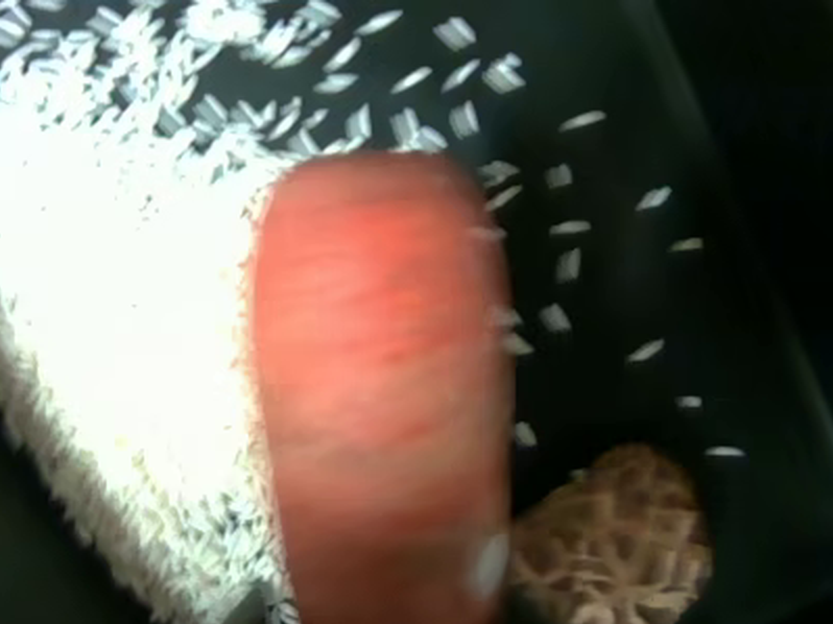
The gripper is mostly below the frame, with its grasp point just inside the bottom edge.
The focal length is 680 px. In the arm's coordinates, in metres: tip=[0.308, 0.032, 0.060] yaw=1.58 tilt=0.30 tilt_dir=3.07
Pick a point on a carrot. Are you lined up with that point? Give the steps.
Carrot: at (378, 282)
Where the gripper would land: (380, 616)
Gap right in the image ~ -0.001 m
Gap up in the image ~ 0.047 m
Image right, in the arm's axes = (cos(yaw), sin(yaw)) = (cos(1.58), sin(1.58)) = (-0.009, 1.000)
Image up, in the arm's axes = (-sin(yaw), cos(yaw)) = (-1.000, -0.009)
Move = gap right * image right + gap up * image up = -0.001 * (-0.009, 1.000) + 0.047 * (-1.000, -0.009) = (-0.047, -0.001) m
Goal = tip + move = (0.308, 0.032) + (-0.047, -0.001) = (0.261, 0.031) m
Distance to move = sqrt((-0.047)**2 + (-0.001)**2) = 0.047 m
Lined up (within 0.02 m)? 0.047 >= 0.02, so no
